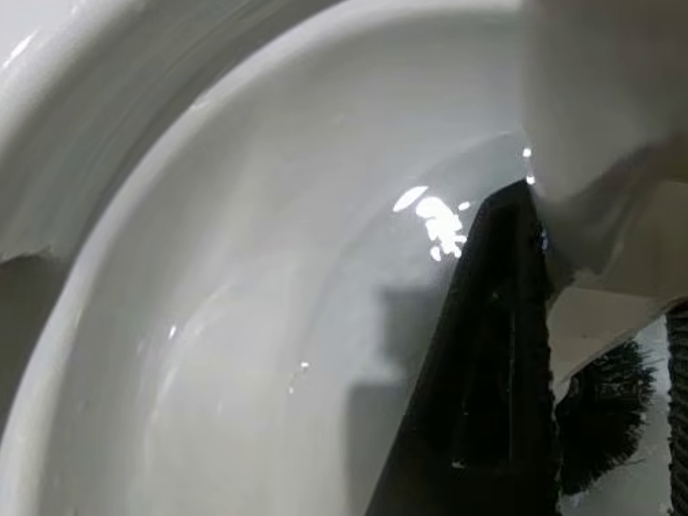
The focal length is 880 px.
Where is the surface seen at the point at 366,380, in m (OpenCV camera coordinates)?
(0.010, 0.046, 0.339)

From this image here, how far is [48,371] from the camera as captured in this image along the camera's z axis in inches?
10.26

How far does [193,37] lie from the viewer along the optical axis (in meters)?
0.223

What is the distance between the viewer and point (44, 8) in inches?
7.70

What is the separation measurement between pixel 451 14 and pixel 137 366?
0.144m

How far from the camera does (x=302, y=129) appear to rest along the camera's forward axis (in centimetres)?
27.5

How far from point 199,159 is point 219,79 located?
26 mm

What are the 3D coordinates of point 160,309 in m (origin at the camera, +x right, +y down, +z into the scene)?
(-0.055, 0.016, 0.286)

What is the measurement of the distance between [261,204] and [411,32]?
0.077 m

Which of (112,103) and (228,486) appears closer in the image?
(112,103)

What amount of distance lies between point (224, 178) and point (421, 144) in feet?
0.222

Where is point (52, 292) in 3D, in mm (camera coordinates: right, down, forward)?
(-77, 9, 258)

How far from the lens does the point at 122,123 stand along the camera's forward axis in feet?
0.760

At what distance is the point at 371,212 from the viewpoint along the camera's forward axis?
317 millimetres

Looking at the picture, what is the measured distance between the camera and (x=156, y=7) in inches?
7.98

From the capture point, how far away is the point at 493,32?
25.4 centimetres

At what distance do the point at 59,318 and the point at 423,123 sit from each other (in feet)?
0.405

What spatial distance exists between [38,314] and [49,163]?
5.2cm

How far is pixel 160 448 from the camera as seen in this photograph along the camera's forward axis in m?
0.303
